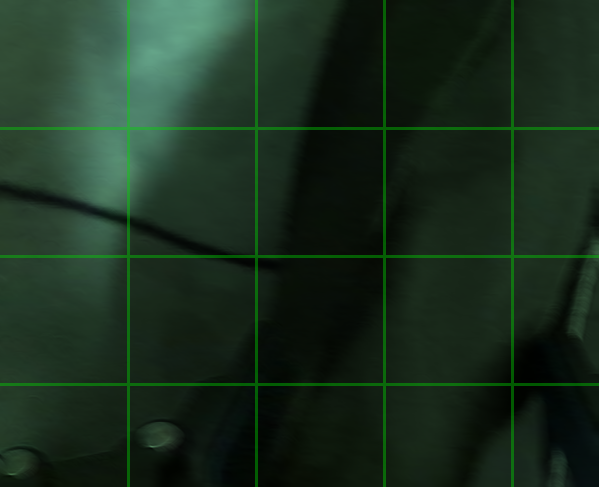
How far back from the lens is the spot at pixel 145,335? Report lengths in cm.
11.2cm
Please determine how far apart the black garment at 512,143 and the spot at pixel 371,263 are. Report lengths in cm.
3.7cm
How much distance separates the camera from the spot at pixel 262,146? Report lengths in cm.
12.2cm
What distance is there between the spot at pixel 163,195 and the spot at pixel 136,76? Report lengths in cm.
2.6cm
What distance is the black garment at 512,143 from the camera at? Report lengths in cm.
9.5cm
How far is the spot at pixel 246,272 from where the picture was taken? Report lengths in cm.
12.4cm
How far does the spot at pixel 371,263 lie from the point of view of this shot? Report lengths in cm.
9.4cm
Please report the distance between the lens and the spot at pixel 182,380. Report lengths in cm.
11.7cm
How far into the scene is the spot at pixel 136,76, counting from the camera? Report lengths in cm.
10.2cm
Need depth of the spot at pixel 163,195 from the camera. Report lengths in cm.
11.1cm
